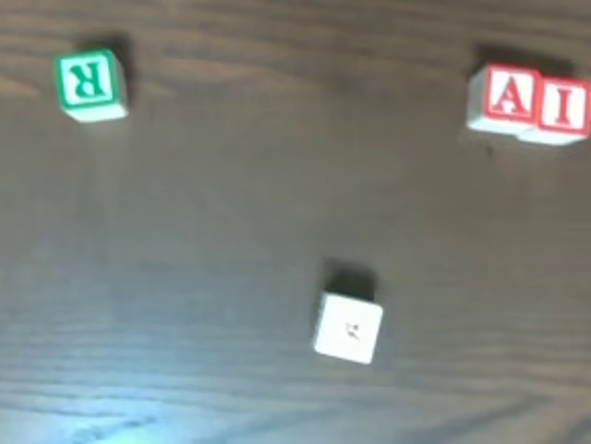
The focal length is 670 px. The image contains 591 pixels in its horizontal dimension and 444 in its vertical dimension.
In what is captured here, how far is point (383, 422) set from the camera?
0.378 metres

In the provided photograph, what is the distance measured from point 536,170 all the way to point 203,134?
0.638 ft

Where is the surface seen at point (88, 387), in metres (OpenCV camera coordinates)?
(-0.115, 0.093, 0.370)

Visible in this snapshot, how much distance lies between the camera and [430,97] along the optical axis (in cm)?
38.6

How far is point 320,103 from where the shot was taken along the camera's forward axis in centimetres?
38.2

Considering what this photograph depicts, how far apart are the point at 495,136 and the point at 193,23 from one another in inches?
7.32

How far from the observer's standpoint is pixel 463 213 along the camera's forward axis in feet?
1.263

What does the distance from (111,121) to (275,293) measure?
0.134m

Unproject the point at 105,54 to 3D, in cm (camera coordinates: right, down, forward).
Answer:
(-9.9, -8.7, 34.5)

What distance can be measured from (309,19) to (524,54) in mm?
128

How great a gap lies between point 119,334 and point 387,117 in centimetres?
19.6

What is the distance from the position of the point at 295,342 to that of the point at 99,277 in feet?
0.381

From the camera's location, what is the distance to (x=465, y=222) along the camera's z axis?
15.15 inches

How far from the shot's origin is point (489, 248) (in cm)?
38.5

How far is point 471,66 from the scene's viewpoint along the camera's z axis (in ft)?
1.274

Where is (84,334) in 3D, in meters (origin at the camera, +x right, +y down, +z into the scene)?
(-0.118, 0.063, 0.371)

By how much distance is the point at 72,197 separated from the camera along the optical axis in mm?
373

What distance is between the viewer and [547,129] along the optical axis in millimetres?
358
